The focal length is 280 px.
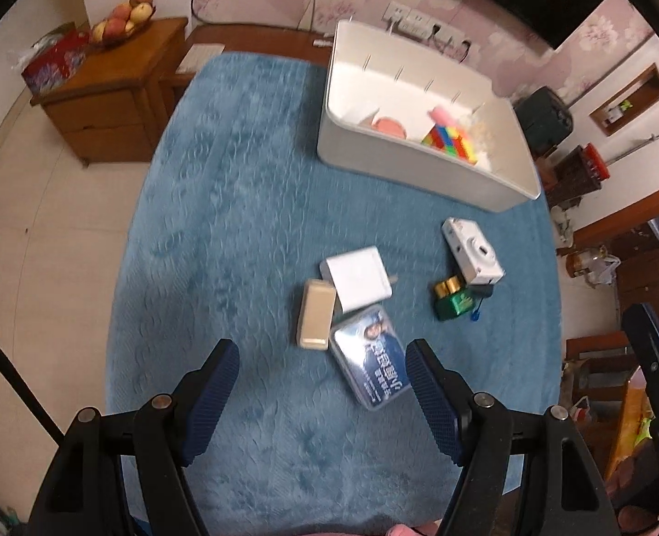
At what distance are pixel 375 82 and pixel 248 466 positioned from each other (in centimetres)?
54.3

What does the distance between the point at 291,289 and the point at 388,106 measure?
31.2 centimetres

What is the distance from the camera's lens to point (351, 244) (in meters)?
0.301

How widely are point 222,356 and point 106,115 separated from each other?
0.966 metres

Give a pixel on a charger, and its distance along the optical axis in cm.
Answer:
(356, 277), 26.3 cm

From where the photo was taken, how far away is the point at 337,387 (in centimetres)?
26.0

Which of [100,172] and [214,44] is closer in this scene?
[214,44]

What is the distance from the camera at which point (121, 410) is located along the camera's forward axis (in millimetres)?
196

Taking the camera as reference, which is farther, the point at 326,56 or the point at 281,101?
the point at 326,56

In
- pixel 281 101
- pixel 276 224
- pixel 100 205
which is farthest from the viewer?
pixel 100 205

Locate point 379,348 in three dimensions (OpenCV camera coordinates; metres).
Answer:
(0.045, 0.073, 0.248)

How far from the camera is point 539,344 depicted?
34.9 cm

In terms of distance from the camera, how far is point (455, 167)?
28.0 cm

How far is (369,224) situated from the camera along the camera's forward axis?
0.313 m

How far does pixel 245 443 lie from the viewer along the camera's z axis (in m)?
0.223

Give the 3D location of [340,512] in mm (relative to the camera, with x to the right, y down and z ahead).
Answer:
(16, 266, 223)

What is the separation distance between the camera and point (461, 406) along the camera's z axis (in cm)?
7.1

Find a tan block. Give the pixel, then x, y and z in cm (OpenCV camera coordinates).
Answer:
[316,314], at (-1.1, 3.9, 23.6)

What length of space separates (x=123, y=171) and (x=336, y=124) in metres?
1.069

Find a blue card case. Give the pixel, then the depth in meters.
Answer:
[369, 359], 0.243 meters
